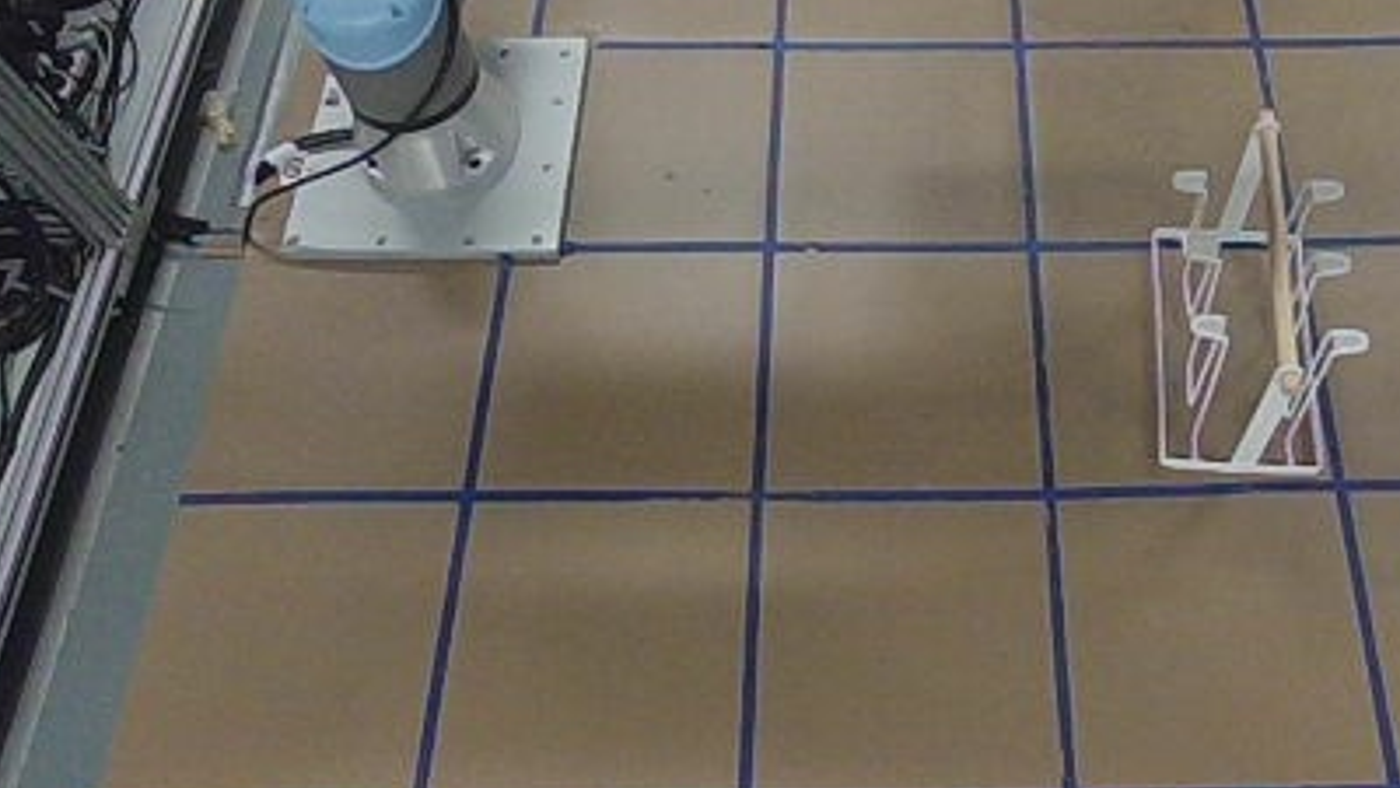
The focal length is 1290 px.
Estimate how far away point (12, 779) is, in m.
1.723
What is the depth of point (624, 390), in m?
1.109
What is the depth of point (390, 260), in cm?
117.4
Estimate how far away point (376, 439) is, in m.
1.087
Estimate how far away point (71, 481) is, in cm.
192.3
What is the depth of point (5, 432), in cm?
179.3
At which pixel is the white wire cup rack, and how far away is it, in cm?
(1240, 358), 111.8 cm
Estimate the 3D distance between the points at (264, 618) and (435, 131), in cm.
42.7
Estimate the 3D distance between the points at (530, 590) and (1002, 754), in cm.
39.1
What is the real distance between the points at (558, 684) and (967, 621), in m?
0.318
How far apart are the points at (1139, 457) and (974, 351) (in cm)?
16.6
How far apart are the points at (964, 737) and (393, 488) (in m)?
0.506
